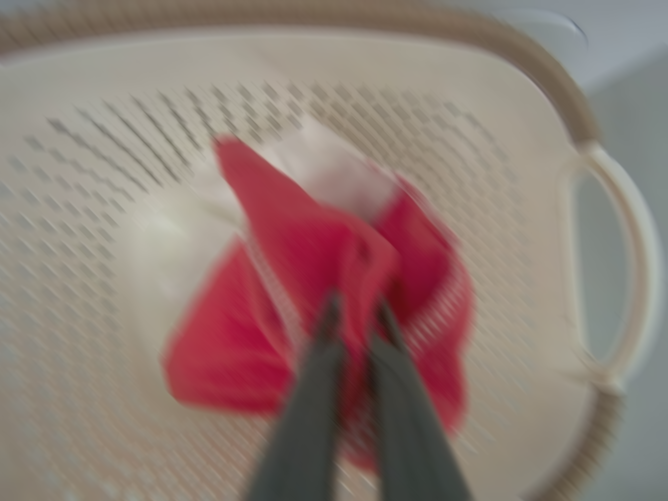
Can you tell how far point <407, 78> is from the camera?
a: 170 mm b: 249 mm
a
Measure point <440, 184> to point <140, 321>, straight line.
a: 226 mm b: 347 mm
a
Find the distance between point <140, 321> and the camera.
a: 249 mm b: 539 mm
a
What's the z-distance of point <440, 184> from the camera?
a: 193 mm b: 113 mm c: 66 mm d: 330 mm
a
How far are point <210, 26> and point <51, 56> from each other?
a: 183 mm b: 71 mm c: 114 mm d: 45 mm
b
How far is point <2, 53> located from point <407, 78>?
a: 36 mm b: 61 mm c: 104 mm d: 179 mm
d
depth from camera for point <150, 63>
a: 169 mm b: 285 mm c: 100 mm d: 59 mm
a
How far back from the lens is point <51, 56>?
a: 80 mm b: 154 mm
b
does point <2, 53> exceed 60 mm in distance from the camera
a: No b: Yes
b
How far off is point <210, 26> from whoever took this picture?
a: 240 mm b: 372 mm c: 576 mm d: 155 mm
d
